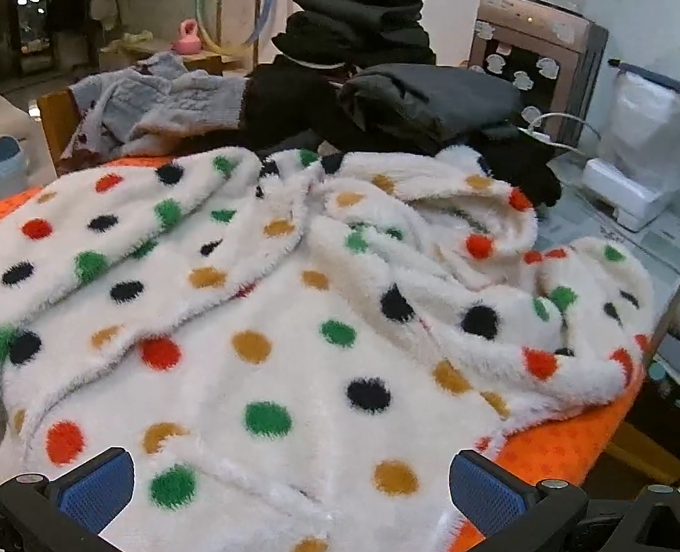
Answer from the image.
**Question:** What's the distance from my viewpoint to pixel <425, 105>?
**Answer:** ~22 inches

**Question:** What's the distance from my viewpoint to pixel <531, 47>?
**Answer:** ~38 inches

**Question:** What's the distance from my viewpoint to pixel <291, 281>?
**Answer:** ~20 inches

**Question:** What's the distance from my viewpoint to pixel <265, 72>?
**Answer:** ~33 inches

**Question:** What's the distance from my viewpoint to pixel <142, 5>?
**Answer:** ~148 inches

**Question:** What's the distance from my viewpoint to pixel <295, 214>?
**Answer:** ~22 inches

